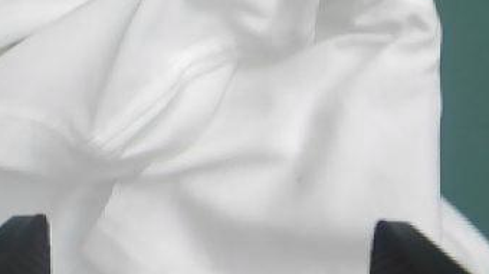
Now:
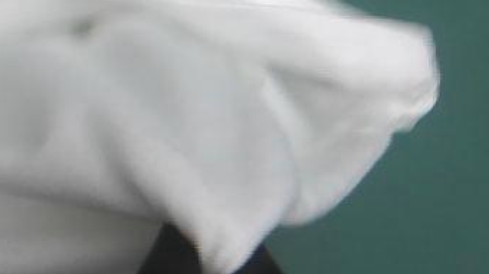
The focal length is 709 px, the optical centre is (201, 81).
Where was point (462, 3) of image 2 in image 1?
out of view
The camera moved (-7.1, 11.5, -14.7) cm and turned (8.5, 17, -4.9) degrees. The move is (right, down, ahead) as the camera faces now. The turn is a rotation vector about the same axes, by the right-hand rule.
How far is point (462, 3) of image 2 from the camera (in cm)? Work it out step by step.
Same point in image 1: out of view, so can't triangulate
Depth by eye ≈ 45.0 cm
